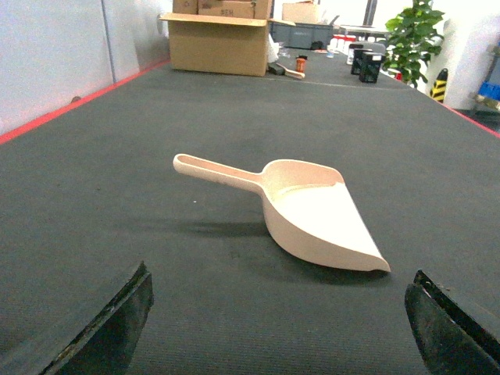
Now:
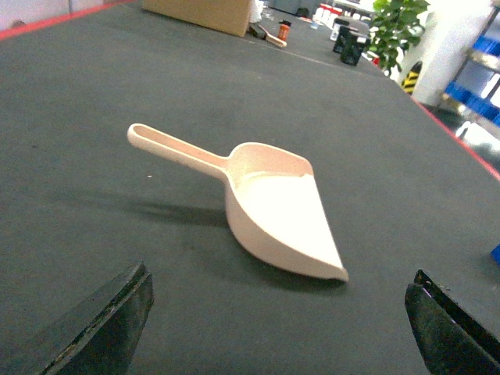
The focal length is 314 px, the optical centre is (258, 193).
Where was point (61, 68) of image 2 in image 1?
[112, 126]
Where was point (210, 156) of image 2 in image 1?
[245, 174]
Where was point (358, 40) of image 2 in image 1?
[374, 58]
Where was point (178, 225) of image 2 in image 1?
[224, 238]
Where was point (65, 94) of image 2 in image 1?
[117, 146]
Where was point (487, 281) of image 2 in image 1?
out of view
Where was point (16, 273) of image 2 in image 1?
[95, 287]
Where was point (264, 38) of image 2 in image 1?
[283, 74]
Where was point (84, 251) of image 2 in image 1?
[147, 266]
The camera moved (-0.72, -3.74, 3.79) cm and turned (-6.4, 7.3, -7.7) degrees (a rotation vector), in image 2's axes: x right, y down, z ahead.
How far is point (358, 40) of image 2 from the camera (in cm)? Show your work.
Same point in image 1: (374, 58)
Lens distortion: small
Without the rotation = (374, 58) rotated by (6.4, -7.3, 7.7) degrees = (354, 36)
Disparity in x = 354 - 358 = -4 px, too small to triangulate
Depth by eye ≈ 153.0 cm
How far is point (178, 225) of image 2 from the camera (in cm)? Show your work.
Same point in image 1: (224, 238)
Lens distortion: small
Without the rotation = (224, 238) rotated by (6.4, -7.3, 7.7) degrees = (180, 196)
Disparity in y = 196 - 225 = -29 px
Pixels from centre = 196 - 193 = 3 px
Depth = (focal length × move down - pixels from centre × move ahead) / disparity = (314 × (-3.74) - 3 × 3.79) / (-29) = (-1174.36 - 11.37) / (-29) = -1185.73 / (-29) = 40.9 cm
